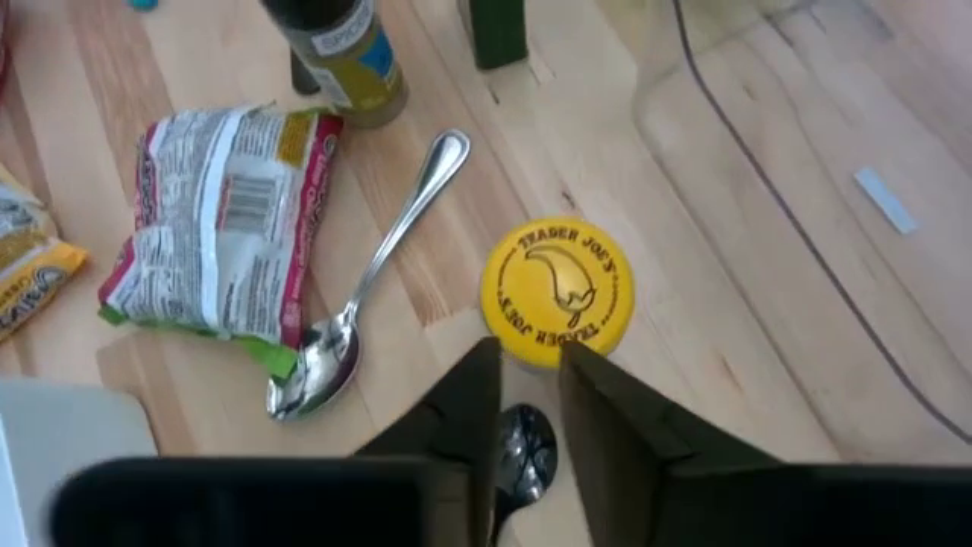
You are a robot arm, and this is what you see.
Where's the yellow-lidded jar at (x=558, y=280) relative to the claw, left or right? right
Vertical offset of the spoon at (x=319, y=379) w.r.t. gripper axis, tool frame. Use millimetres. down: 77
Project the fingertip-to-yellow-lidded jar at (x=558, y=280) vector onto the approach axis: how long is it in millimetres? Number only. 52
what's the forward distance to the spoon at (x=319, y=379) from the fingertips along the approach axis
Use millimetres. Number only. 115
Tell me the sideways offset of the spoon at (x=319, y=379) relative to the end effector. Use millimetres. left: 94
